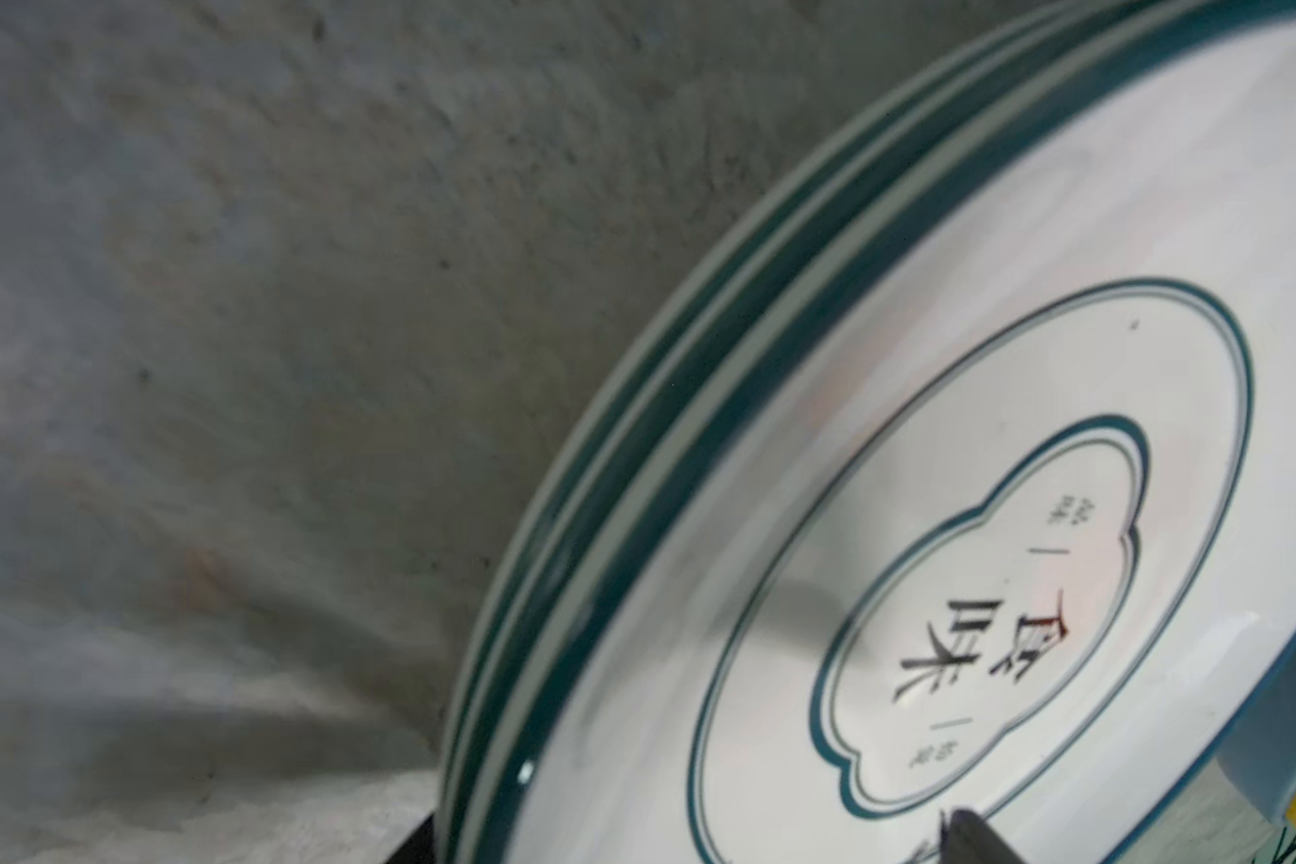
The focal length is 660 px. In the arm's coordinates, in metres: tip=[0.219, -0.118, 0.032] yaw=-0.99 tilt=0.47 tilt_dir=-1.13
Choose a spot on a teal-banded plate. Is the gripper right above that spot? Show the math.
Teal-banded plate: pixel (970, 484)
Where the gripper would land: (693, 831)
Offset right in the image ≈ 0.049 m
Offset up in the image ≈ 0.038 m
Image right, in the arm's axes = (cos(yaw), sin(yaw)) = (cos(-0.99), sin(-0.99)) = (0.549, -0.836)
Image up, in the arm's axes = (-sin(yaw), cos(yaw)) = (0.836, 0.549)
Move = offset right × image right + offset up × image up = 0.049 × (0.549, -0.836) + 0.038 × (0.836, 0.549) = (0.059, -0.020) m
New position = tip + move = (0.219, -0.118) + (0.059, -0.020) = (0.278, -0.138) m
Distance to move = √(0.059² + (-0.020)²) = 0.062 m
Lined up (within 0.02 m)? 0.062 ≥ 0.02, so no
